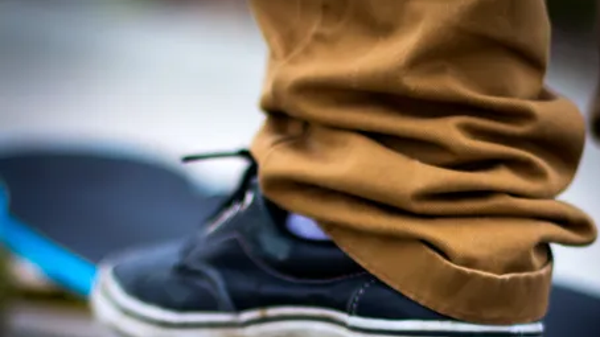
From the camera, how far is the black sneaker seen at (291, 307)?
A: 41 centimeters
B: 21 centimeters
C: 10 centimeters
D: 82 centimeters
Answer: D
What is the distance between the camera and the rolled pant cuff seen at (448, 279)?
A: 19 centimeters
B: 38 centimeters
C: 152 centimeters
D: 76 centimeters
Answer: D
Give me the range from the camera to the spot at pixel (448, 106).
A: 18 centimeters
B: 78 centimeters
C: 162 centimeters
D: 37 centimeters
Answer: B
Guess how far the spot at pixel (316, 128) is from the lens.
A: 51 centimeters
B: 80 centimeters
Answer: B
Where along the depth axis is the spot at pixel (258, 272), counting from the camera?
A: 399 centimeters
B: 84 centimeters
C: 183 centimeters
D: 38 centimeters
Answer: B
